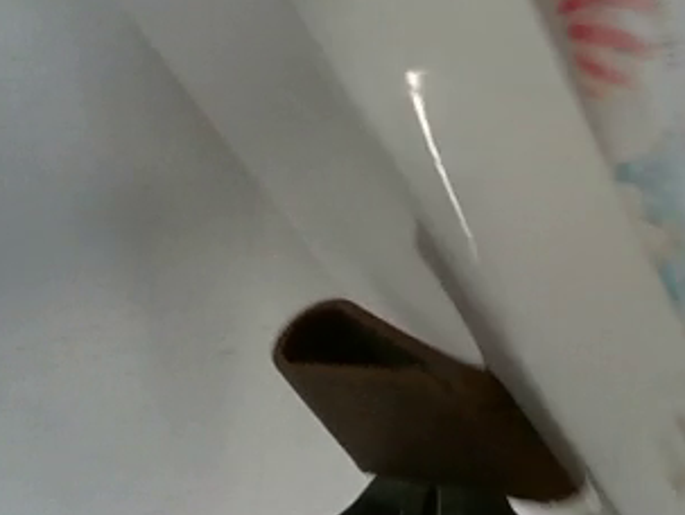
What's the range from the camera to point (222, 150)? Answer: 21.2 centimetres
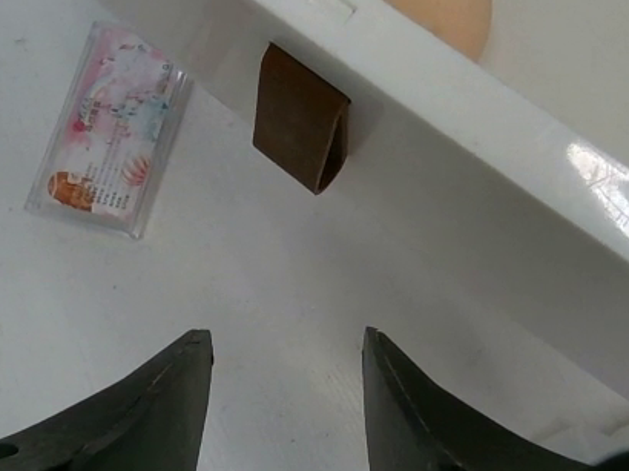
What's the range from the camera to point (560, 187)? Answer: 9.8 centimetres
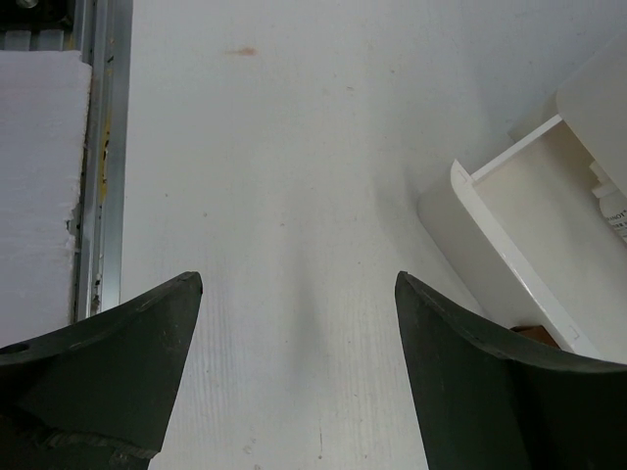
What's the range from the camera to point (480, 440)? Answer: 7.7 centimetres
